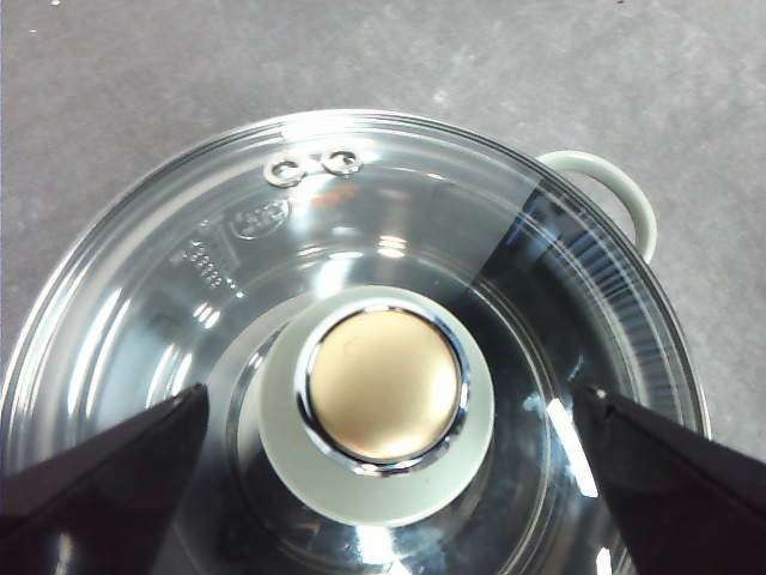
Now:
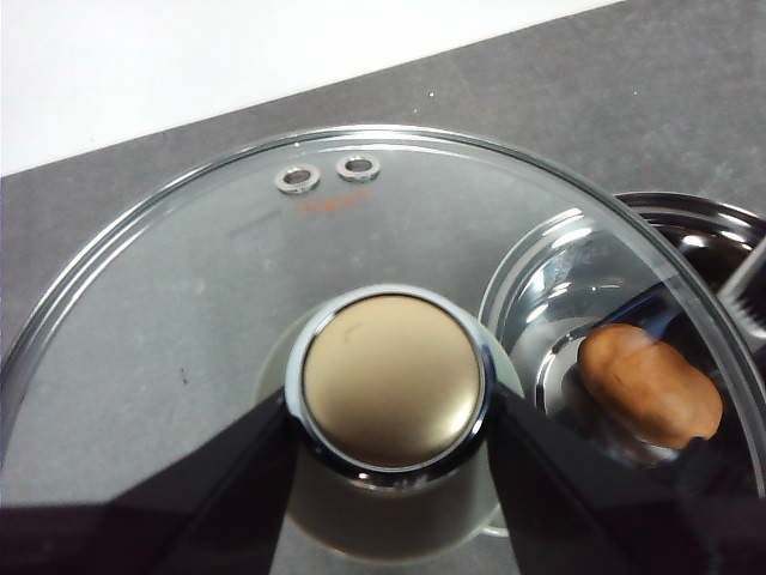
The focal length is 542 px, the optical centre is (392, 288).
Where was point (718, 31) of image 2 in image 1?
out of view
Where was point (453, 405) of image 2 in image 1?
moved
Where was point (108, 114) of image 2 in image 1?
out of view
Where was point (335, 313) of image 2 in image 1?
moved
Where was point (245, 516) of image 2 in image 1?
on the gripper
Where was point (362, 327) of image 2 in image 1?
moved
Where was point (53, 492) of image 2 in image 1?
out of view
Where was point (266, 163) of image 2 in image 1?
moved
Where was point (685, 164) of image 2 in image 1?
[416, 61]
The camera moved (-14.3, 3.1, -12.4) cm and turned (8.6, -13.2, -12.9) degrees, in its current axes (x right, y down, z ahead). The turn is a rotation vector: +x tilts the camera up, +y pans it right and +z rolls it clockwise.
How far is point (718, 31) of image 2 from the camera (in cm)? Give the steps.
Match in image 1: out of view, so can't triangulate
Depth by eye ~ 62.4 cm
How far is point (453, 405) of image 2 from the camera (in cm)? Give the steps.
Match in image 1: it moved, so can't triangulate
Depth by eye ~ 10.2 cm
